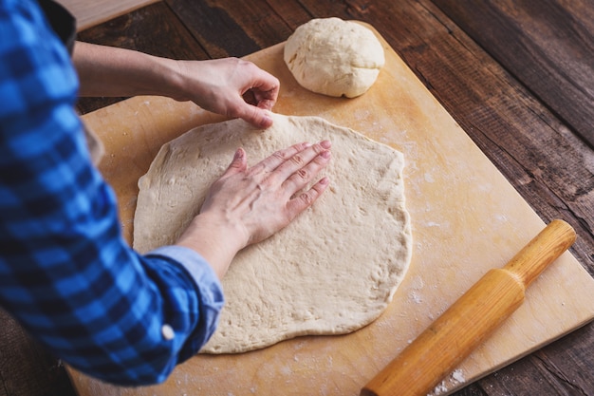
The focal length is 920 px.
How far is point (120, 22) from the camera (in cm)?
166.2
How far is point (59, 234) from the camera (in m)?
0.848
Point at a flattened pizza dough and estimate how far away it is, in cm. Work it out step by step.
Pixel: (306, 251)
Edges: (139, 180), (405, 272)
Size in pixels = sqrt((405 - 139)^2 + (272 - 180)^2) = 281 px
True size: about 38.4 cm
Distance from the camera = focal length * true size / size in pixels = 920 * 38.4 / 281 = 125.7 cm
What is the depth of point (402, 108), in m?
1.404
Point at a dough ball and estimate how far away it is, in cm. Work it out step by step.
Pixel: (334, 57)
Edges: (285, 48), (382, 65)
Size in pixels = sqrt((382 - 285)^2 + (65 - 48)^2) = 98 px
True size: about 15.1 cm
Distance from the camera = focal length * true size / size in pixels = 920 * 15.1 / 98 = 141.8 cm
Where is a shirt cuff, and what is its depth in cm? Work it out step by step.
Pixel: (196, 273)
Edges: (169, 246), (223, 303)
Size in pixels = sqrt((223 - 169)^2 + (303 - 246)^2) = 79 px
True size: about 8.7 cm
Distance from the camera = focal length * true size / size in pixels = 920 * 8.7 / 79 = 101.3 cm
